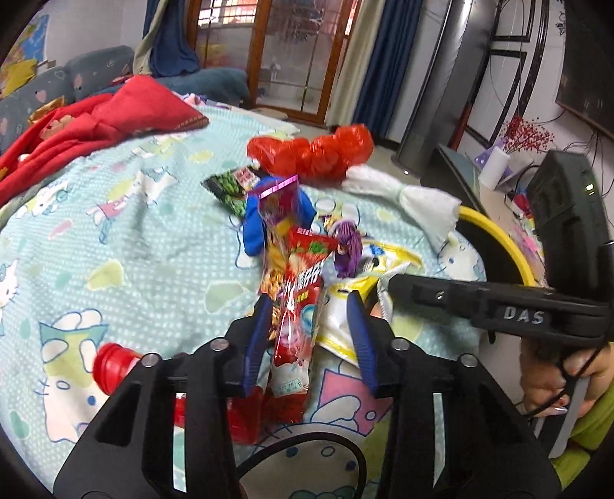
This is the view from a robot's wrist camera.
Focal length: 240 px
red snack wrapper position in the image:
(303, 292)
